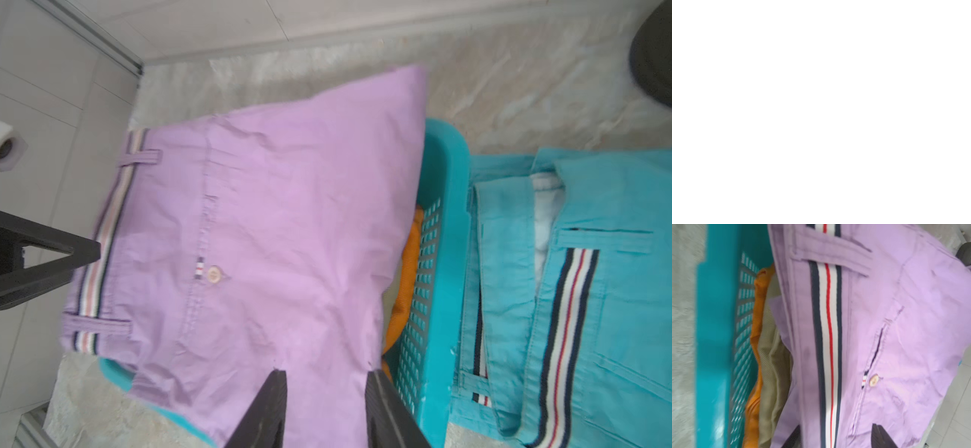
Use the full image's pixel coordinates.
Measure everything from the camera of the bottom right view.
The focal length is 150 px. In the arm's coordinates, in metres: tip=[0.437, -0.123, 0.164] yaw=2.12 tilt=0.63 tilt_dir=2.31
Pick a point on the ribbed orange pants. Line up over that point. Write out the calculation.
Ribbed orange pants: pixel (756, 319)
Going straight down, the gripper lands at: (823, 398)
Error right in the image ≈ -0.028 m
Error up in the image ≈ 0.049 m
Image right, in the arm's axes = (cos(yaw), sin(yaw)) = (cos(2.12), sin(2.12)) = (-0.522, 0.853)
Image up, in the arm's axes = (-sin(yaw), cos(yaw)) = (-0.853, -0.522)
Move = error right · image right + error up · image up = -0.028 · (-0.522, 0.853) + 0.049 · (-0.853, -0.522) = (-0.027, -0.049) m
Target = tip + move = (0.437, -0.123) + (-0.027, -0.049) = (0.410, -0.172) m
Length of the move = √((-0.027)² + (-0.049)²) = 0.056 m
Lined up before moving (within 0.02 m)? 0.056 ≥ 0.02, so no
